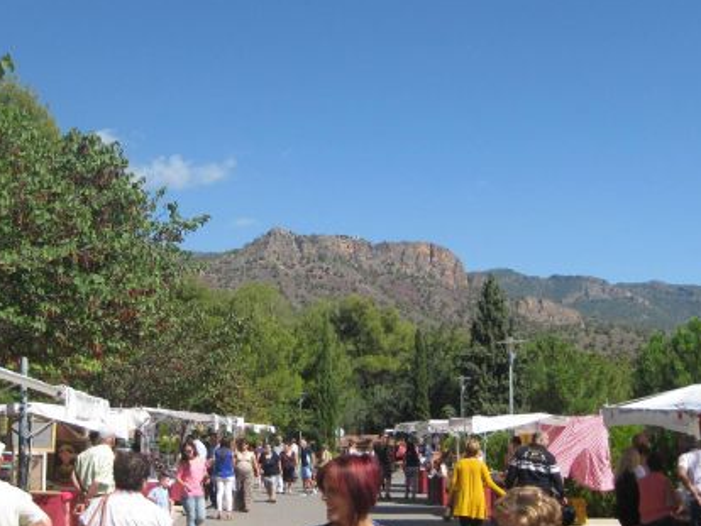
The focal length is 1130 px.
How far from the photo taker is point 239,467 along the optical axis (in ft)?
92.5

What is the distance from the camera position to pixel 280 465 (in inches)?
1518

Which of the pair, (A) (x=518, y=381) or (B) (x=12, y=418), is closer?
(B) (x=12, y=418)

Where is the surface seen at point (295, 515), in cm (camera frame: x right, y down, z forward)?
(-133, 607, 2729)

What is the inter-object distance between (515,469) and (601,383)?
2488 inches

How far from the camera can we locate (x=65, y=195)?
23.0 meters

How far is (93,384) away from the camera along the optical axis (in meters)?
38.1

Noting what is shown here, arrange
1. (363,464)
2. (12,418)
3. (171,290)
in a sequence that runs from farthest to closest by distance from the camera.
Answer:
1. (171,290)
2. (12,418)
3. (363,464)

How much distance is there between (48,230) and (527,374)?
5883 centimetres

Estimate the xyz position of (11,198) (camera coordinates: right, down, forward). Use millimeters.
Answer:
(-6543, -1238, 21532)

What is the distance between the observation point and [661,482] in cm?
1260

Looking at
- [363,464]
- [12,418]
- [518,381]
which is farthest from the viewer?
[518,381]

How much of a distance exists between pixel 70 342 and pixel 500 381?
5594cm

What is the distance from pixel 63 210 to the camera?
22.4 metres

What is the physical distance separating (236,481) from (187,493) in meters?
10.1

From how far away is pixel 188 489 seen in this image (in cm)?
1887

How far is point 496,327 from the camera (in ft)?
255

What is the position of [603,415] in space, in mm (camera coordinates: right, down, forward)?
(3781, 2276, 17036)

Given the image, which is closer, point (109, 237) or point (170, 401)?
point (109, 237)

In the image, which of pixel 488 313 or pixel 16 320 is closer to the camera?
pixel 16 320

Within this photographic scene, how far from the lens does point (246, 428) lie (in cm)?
5084

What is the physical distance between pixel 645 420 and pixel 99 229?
1370 centimetres

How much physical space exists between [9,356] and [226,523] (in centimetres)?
580
